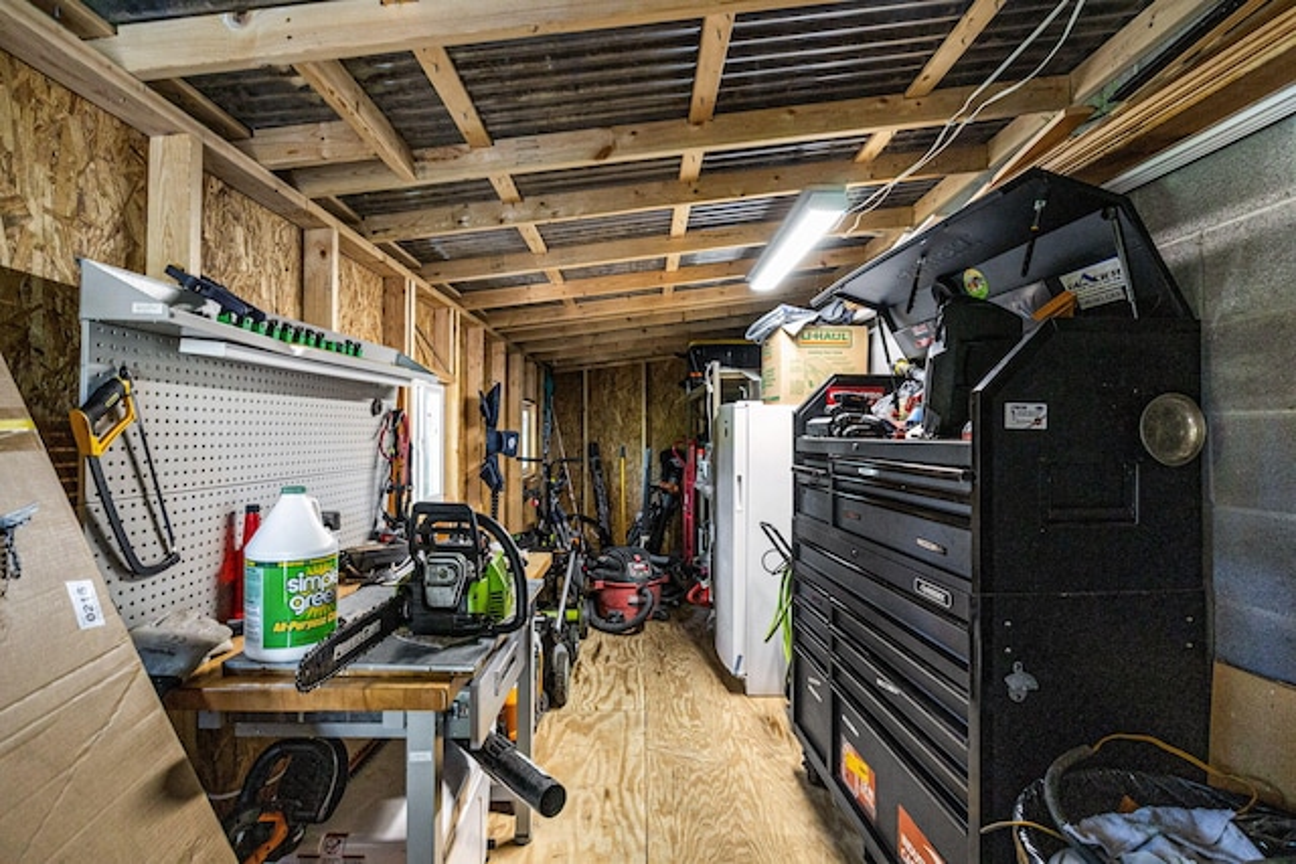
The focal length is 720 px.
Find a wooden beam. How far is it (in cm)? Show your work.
Pixel: (683, 138)
Edges: (264, 162), (1066, 90)
Span in pixels = sqrt((1066 - 264)^2 + (162 - 90)^2) = 805 px
Actual span ≈ 227.9 cm
Distance = focal length * actual span / span in pixels = 720 * 227.9 / 805 = 203.8 cm
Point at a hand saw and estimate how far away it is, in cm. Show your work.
Pixel: (100, 446)
Edges: (100, 385), (150, 575)
Span in pixels = sqrt((150 - 100)^2 + (575 - 385)^2) = 196 px
Actual span ≈ 35.8 cm
Distance = focal length * actual span / span in pixels = 720 * 35.8 / 196 = 131.5 cm
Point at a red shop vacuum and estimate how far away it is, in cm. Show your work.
Pixel: (622, 589)
Edges: (604, 632), (638, 547)
Span in pixels = sqrt((638 - 604)^2 + (632 - 547)^2) = 92 px
Actual span ≈ 53.5 cm
Distance = focal length * actual span / span in pixels = 720 * 53.5 / 92 = 418.7 cm
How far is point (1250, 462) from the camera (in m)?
1.385
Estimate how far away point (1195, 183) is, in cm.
148.2
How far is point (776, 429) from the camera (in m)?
3.231
